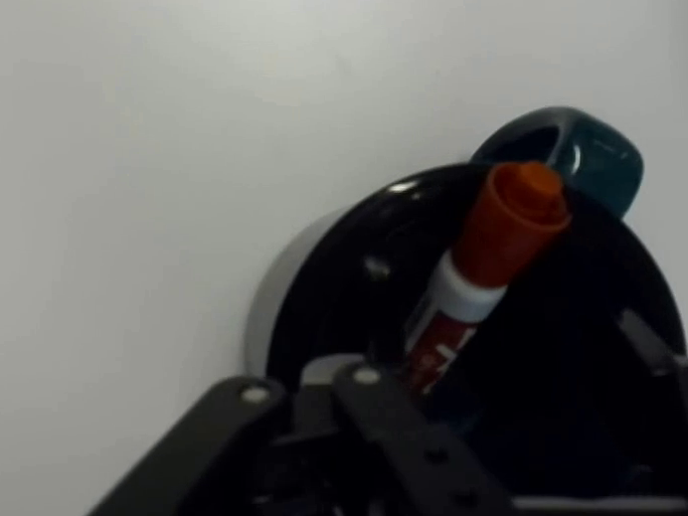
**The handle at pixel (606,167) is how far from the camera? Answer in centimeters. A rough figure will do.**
Roughly 19 centimeters.

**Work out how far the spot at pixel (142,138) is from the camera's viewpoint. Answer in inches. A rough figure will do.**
Roughly 9 inches.

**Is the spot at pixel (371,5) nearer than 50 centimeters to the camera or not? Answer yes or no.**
Yes.

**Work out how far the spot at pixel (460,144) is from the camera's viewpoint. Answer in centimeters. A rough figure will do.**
Roughly 26 centimeters.

